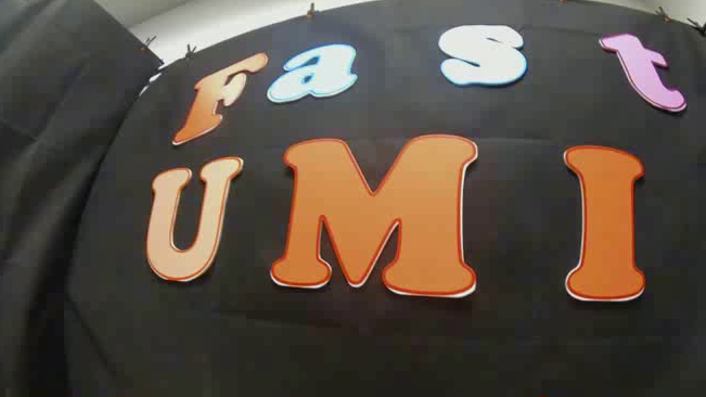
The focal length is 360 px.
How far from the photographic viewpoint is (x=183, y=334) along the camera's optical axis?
2.019ft

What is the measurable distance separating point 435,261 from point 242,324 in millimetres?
378

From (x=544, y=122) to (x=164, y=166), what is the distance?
3.059 feet

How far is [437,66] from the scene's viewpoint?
718 mm

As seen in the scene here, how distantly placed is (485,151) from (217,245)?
0.556 metres

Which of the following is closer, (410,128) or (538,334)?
(538,334)

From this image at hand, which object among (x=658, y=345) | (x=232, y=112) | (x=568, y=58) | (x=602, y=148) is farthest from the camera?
(x=232, y=112)

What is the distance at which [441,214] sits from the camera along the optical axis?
54.6 centimetres

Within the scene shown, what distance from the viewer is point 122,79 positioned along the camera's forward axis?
3.735 ft

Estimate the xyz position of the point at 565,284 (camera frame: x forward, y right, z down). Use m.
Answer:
(0.438, 0.323, 0.134)

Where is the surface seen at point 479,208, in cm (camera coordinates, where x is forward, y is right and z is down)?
(52.9, 20.2, 1.3)

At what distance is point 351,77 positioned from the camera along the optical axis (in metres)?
0.784

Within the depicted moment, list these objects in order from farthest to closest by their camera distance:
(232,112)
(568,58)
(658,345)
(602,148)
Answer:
1. (232,112)
2. (568,58)
3. (602,148)
4. (658,345)

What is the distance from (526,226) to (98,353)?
1.096 meters

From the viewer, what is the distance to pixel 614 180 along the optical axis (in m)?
0.466

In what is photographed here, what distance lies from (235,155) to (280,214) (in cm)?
23.7

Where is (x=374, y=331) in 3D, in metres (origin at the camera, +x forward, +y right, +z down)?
(0.512, 0.033, 0.239)

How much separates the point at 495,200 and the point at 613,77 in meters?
0.462

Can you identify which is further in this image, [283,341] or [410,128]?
[410,128]

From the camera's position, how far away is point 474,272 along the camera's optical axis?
0.492 metres

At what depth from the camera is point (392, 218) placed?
571mm

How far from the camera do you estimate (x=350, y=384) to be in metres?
0.491

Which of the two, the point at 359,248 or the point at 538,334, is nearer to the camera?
the point at 538,334
